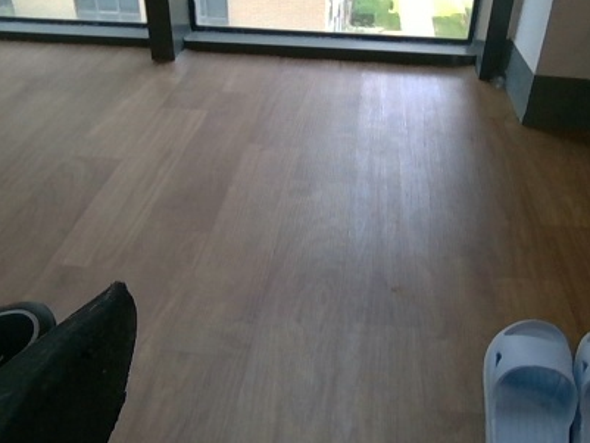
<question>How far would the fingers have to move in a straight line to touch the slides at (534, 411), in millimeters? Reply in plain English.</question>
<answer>Right now, the slides at (534, 411) is 52 millimeters from the gripper tips.</answer>
